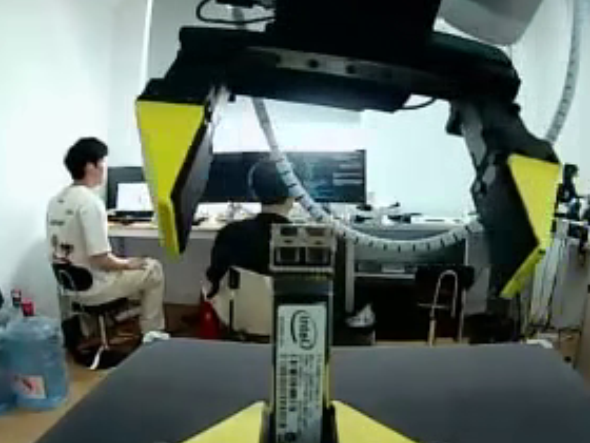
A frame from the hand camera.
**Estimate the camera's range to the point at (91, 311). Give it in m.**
2.18 metres.

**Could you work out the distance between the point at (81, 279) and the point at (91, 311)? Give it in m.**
0.20 metres.

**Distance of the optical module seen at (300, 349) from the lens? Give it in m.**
0.12 metres.

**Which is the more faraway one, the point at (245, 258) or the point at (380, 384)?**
The point at (245, 258).

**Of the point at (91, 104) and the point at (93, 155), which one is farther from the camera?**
The point at (91, 104).

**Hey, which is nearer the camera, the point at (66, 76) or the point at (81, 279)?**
The point at (81, 279).

